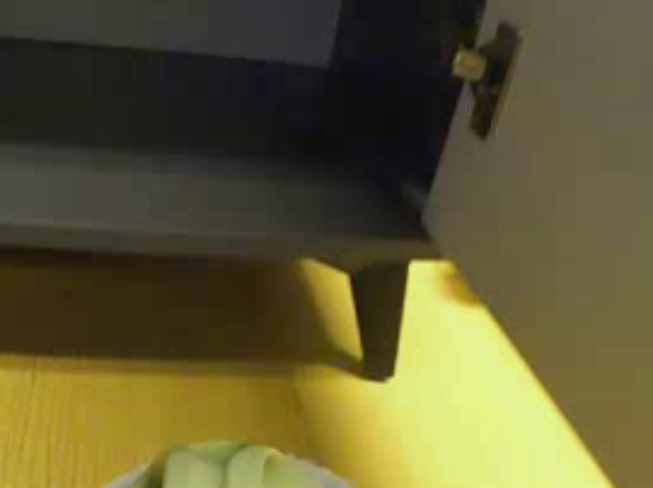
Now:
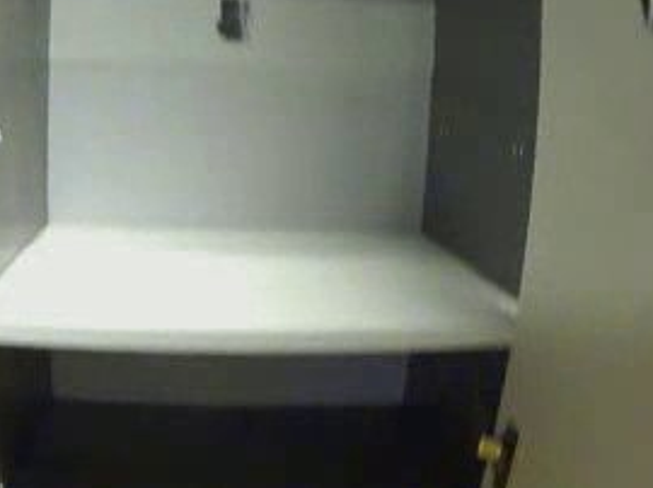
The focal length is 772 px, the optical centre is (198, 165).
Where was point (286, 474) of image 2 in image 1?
[185, 120]
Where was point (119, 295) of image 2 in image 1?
out of view
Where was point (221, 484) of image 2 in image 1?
[102, 122]
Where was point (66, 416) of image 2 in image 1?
out of view
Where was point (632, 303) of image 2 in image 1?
out of view
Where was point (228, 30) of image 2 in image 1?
out of view
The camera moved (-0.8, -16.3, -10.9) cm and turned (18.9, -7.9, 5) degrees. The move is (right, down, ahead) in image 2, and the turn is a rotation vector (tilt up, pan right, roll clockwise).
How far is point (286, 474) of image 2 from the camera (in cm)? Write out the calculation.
Same point in image 1: (185, 120)
Lens distortion: too large to triangulate
Depth by eye: about 59.6 cm
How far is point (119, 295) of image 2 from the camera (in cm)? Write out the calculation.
Same point in image 1: out of view, so can't triangulate
Depth by eye: about 52.8 cm
